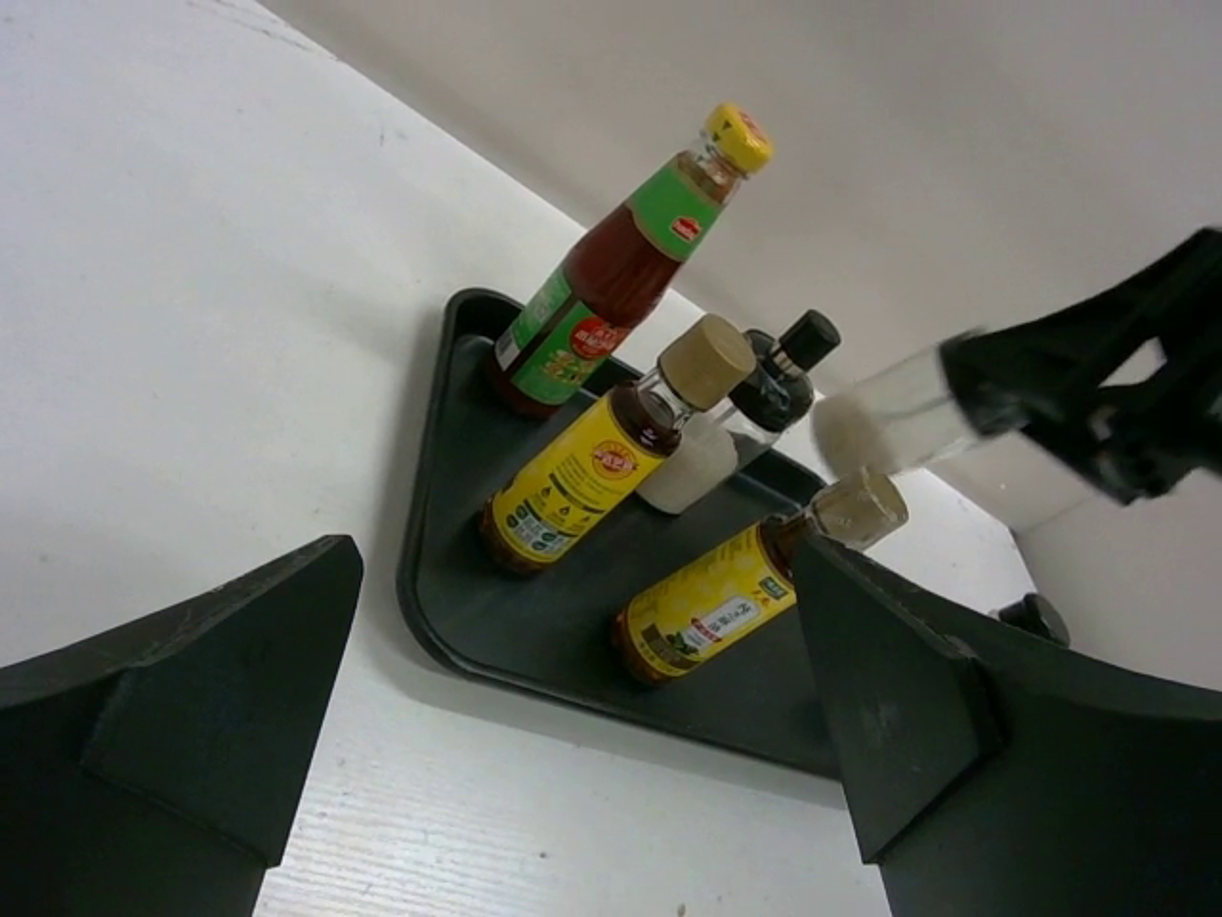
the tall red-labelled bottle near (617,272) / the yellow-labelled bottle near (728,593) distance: 16 cm
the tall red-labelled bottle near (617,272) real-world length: 19 cm
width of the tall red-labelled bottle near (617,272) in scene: 5 cm
